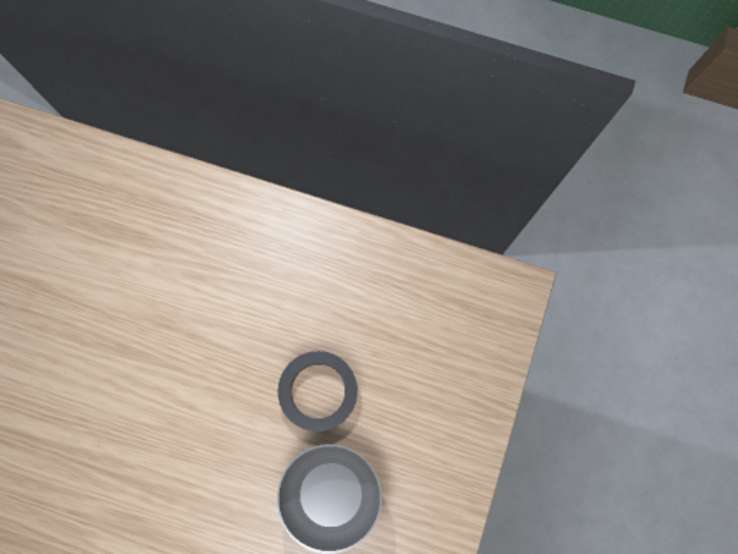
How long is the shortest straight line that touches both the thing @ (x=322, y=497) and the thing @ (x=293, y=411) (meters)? About 0.02m
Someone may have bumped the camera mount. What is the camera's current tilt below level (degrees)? About 79 degrees
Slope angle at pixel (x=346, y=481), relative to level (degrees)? About 0 degrees
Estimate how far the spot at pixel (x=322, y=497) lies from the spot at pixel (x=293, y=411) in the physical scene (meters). About 0.12m
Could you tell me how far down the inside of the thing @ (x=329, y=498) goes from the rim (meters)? About 0.05m
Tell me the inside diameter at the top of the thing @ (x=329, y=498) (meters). About 0.13m
